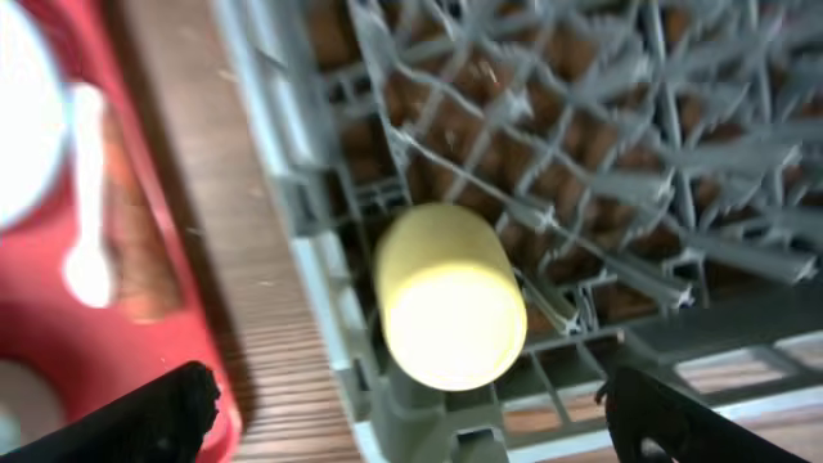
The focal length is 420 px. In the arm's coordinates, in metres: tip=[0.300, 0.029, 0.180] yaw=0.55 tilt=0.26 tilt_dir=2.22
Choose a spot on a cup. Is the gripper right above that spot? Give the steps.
Cup: pixel (450, 299)
Where the gripper would land: (412, 291)
Error right in the image ≈ 0.015 m
Error up in the image ≈ -0.002 m
Image right, in the arm's axes = (cos(yaw), sin(yaw)) = (cos(0.55), sin(0.55)) = (0.853, 0.523)
Image up, in the arm's axes = (-sin(yaw), cos(yaw)) = (-0.523, 0.853)
Move = error right × image right + error up × image up = 0.015 × (0.853, 0.523) + (-0.002) × (-0.523, 0.853) = (0.014, 0.006) m
Target = tip + move = (0.300, 0.029) + (0.014, 0.006) = (0.314, 0.035) m
Length of the move = √(0.014² + 0.006²) = 0.015 m
Lined up (within 0.02 m)? 0.015 < 0.02, so yes
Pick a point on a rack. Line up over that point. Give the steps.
Rack: pixel (720, 154)
Where the gripper would land: (412, 291)
Error right in the image ≈ 0.186 m
Error up in the image ≈ 0.055 m
Image right, in the arm's axes = (cos(yaw), sin(yaw)) = (cos(0.55), sin(0.55)) = (0.853, 0.523)
Image up, in the arm's axes = (-sin(yaw), cos(yaw)) = (-0.523, 0.853)
Move = error right × image right + error up × image up = 0.186 × (0.853, 0.523) + 0.055 × (-0.523, 0.853) = (0.130, 0.144) m
Target = tip + move = (0.300, 0.029) + (0.130, 0.144) = (0.430, 0.173) m
Length of the move = √(0.130² + 0.144²) = 0.194 m
Lined up to begin with (within 0.02 m)? 0.194 ≥ 0.02, so no
